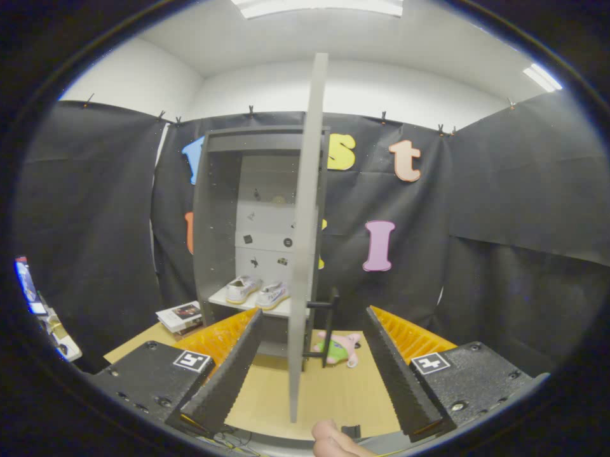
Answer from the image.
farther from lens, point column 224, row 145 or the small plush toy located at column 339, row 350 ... small plush toy located at column 339, row 350
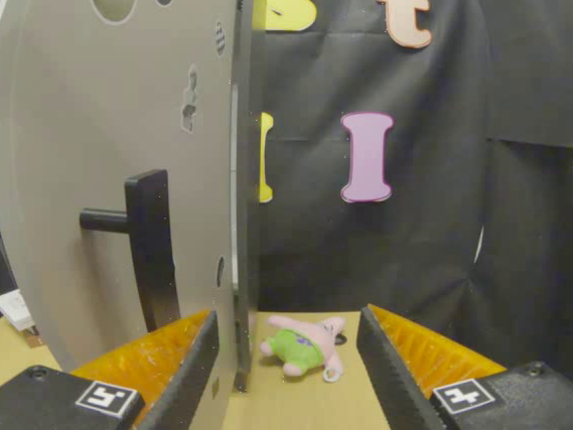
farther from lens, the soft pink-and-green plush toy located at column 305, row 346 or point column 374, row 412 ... soft pink-and-green plush toy located at column 305, row 346
